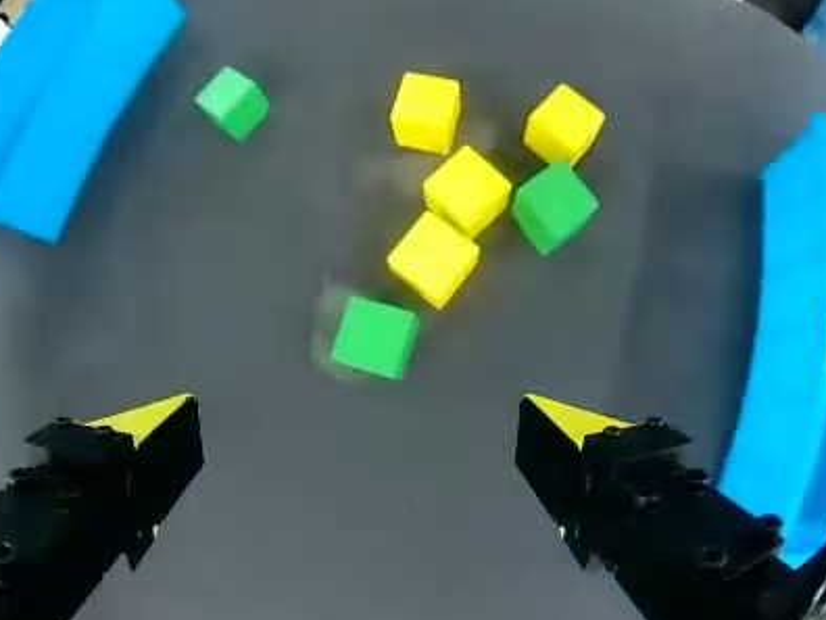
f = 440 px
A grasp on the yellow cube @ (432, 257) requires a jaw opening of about 1.2 inches.
